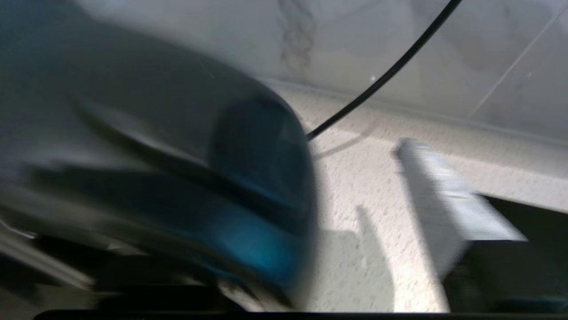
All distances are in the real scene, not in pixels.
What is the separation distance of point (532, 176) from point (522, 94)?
124mm

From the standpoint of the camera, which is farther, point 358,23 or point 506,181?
point 506,181

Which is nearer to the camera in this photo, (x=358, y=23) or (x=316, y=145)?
(x=358, y=23)

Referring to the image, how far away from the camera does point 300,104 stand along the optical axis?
0.340 metres

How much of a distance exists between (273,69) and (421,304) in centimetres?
27.8

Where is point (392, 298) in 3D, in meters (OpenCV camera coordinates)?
(0.103, 0.128, 0.272)

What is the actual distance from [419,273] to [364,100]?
0.191 m

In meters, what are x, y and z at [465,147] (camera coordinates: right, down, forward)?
(0.224, -0.019, 0.354)

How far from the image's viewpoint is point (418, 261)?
11.62 inches

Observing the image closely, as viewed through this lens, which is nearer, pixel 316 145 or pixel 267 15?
pixel 267 15

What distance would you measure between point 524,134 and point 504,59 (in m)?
0.115

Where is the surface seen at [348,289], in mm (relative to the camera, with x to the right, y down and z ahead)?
(60, 120, 273)

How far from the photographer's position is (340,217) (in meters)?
0.318

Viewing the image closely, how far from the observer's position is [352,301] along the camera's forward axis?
0.267m

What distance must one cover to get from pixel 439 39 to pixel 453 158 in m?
0.163

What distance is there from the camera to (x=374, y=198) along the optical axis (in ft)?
1.098

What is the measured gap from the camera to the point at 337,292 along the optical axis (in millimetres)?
271

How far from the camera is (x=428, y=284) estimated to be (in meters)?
0.277

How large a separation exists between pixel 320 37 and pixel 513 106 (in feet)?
0.717

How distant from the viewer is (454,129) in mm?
335

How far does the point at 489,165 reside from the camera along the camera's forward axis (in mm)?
356
